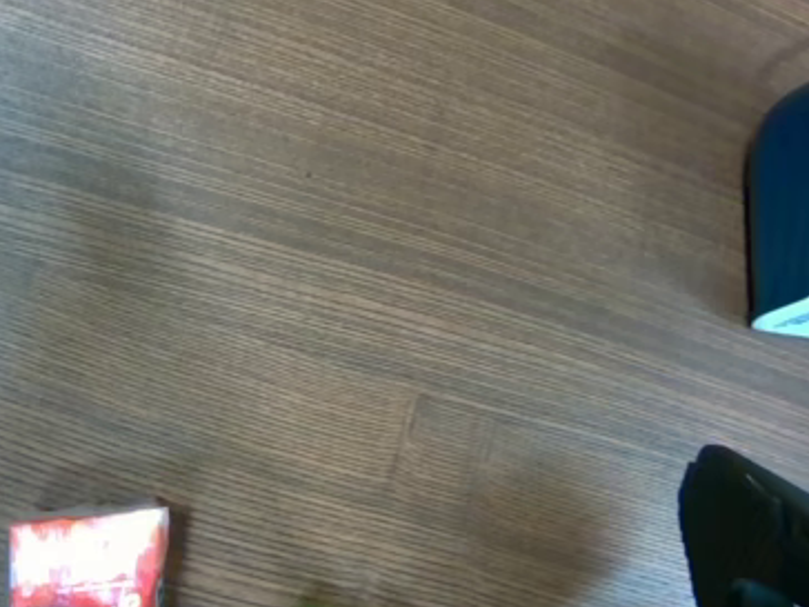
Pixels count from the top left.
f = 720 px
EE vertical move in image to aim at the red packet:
Down
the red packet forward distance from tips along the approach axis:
0.09 m
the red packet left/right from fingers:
Left 0.08 m
